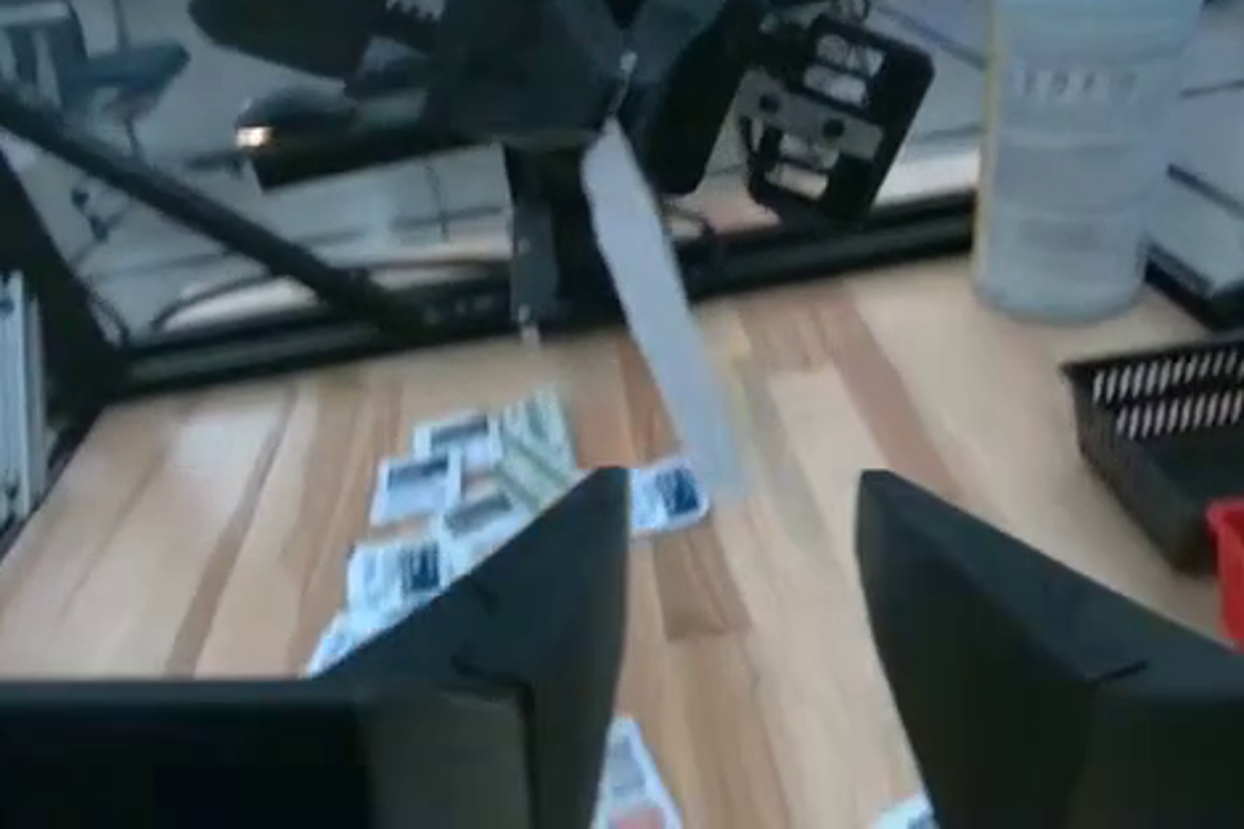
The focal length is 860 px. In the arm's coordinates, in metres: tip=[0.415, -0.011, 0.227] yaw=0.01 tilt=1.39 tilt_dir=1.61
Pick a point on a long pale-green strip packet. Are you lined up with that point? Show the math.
Long pale-green strip packet: pixel (660, 311)
Going straight down, the gripper lands: below the image
Offset right in the image: about -0.014 m
Offset up in the image: about 0.072 m
Image right, in the arm's axes = (cos(yaw), sin(yaw)) = (cos(0.01), sin(0.01)) = (1.000, 0.010)
Image up, in the arm's axes = (-sin(yaw), cos(yaw)) = (-0.010, 1.000)
Move = offset right * image right + offset up * image up = -0.014 * (1.000, 0.010) + 0.072 * (-0.010, 1.000) = (-0.015, 0.072) m
New position = tip + move = (0.415, -0.011) + (-0.015, 0.072) = (0.400, 0.061) m
Length of the move = sqrt((-0.015)^2 + 0.072^2) = 0.074 m
Lined up (within 0.02 m)? 0.074 >= 0.02, so no
